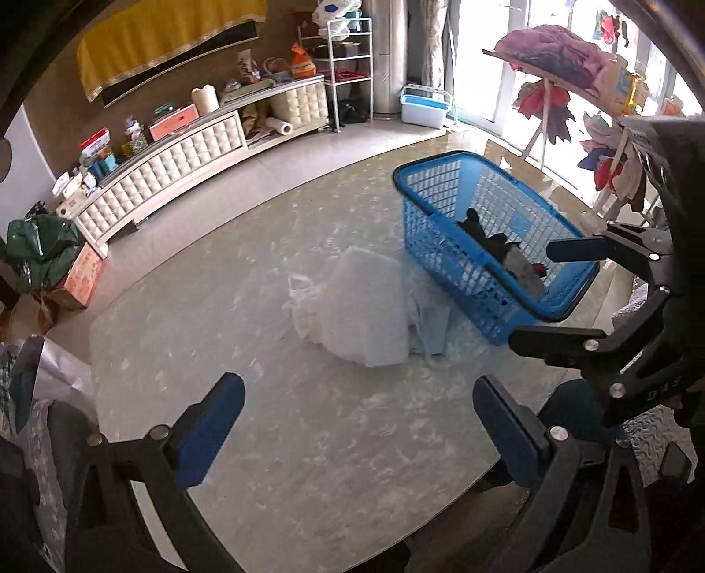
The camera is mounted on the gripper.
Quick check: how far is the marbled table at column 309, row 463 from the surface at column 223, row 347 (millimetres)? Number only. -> 204
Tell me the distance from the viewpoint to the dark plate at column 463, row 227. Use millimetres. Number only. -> no dark plate in this image
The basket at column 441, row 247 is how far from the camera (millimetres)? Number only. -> 321
